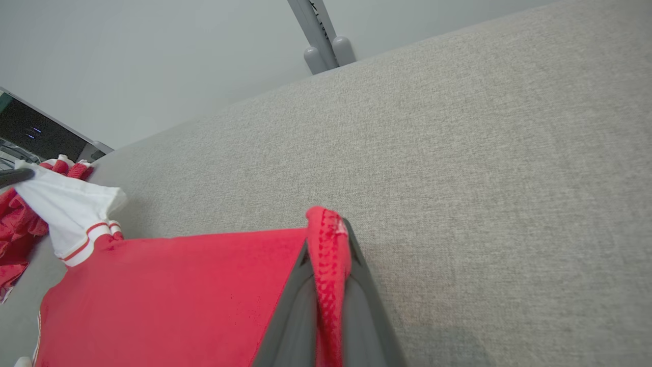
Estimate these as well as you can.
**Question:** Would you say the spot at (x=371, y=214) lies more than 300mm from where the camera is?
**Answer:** nope

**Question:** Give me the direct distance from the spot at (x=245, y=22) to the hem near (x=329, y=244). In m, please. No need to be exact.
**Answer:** 0.62m

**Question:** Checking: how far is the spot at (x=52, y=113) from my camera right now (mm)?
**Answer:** 820mm

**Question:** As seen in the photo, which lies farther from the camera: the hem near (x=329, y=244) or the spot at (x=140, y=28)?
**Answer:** the spot at (x=140, y=28)

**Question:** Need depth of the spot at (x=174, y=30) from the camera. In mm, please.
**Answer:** 548mm

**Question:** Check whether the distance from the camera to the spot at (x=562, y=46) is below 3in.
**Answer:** nope

